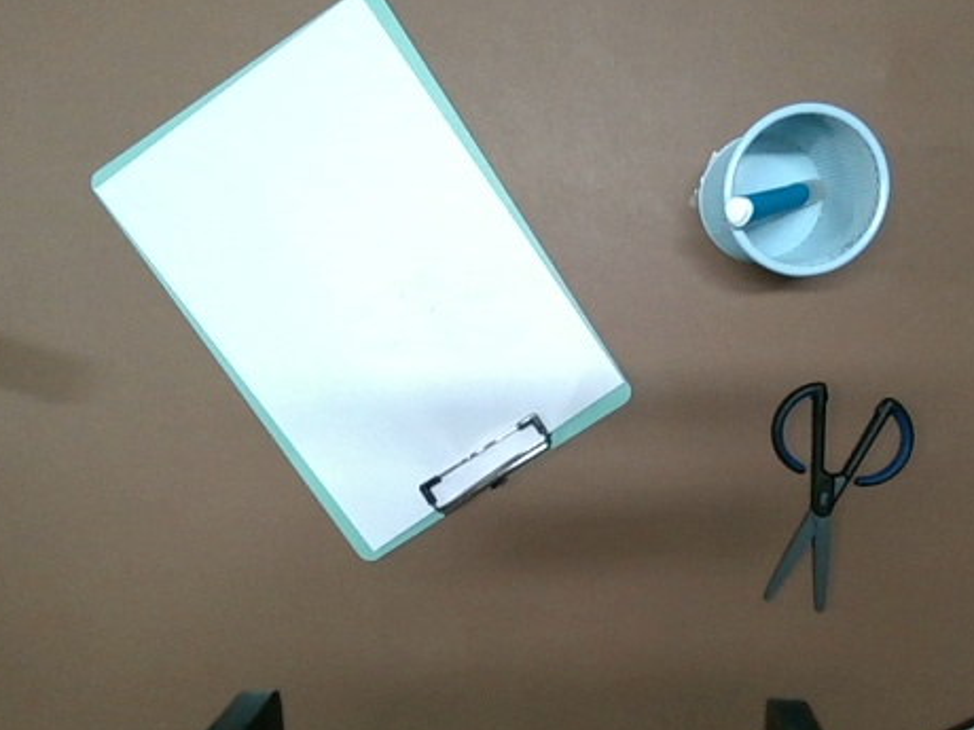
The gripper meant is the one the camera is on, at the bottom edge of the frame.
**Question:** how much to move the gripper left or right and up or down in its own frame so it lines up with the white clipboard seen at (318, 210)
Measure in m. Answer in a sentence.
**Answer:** The in-plane displacement from the gripper axis to the white clipboard seen at (318, 210) amounts to 0.157 m to the left and 0.152 m up.

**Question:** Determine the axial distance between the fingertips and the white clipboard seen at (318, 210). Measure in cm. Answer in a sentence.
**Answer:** The axial distance from the jaws to the white clipboard seen at (318, 210) is 38.4 cm.

